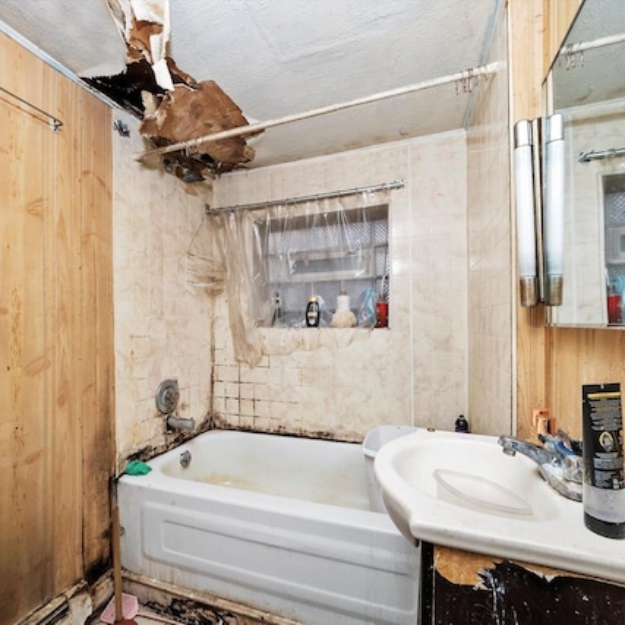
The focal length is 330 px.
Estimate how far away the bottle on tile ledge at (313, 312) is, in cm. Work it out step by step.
Opposite edges: (312, 296), (312, 328)
Real size ≈ 20.6 cm
Apparent size = 328 - 296 = 32 px
Distance = focal length * real size / apparent size = 330 * 20.6 / 32 = 212.4 cm
